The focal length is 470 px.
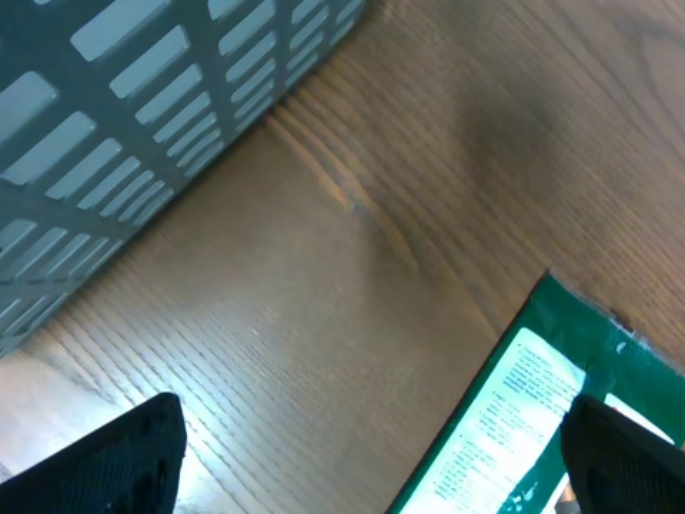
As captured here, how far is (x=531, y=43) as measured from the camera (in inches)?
12.93

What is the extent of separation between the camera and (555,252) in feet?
1.020

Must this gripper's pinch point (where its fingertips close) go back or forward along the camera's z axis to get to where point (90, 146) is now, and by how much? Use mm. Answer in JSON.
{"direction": "forward", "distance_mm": 47}

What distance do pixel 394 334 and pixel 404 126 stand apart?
139 millimetres

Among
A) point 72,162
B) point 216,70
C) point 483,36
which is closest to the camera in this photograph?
point 72,162

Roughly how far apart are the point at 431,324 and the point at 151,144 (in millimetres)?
197

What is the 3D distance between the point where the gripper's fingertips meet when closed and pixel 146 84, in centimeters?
11.5

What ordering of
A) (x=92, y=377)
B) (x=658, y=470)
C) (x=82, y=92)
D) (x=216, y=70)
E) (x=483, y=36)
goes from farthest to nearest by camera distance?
(x=483, y=36)
(x=92, y=377)
(x=216, y=70)
(x=82, y=92)
(x=658, y=470)

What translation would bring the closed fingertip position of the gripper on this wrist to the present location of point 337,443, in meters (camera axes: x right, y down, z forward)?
(-0.008, 0.081, 0.190)

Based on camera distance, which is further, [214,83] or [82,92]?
[214,83]

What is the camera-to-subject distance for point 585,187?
31.9cm

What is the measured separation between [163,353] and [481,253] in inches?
8.28

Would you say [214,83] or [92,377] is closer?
[214,83]

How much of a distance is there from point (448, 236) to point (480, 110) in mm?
93

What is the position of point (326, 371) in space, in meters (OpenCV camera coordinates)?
(-0.010, 0.071, 0.290)

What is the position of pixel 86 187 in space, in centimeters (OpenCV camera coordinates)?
(-8.6, -2.3, 16.1)

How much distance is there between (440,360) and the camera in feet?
0.970

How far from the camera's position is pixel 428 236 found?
11.99 inches

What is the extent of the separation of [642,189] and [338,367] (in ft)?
0.828

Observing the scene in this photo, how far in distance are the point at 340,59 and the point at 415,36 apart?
2.25 inches

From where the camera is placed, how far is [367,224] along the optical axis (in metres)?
0.302

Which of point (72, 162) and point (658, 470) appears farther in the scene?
point (72, 162)

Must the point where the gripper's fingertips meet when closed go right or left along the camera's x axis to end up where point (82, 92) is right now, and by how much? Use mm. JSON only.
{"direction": "left", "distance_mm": 71}

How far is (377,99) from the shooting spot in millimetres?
313

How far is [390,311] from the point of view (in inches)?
11.69

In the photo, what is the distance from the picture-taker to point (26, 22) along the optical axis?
0.299 feet

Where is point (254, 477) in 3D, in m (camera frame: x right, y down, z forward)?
(-0.052, 0.132, 0.280)
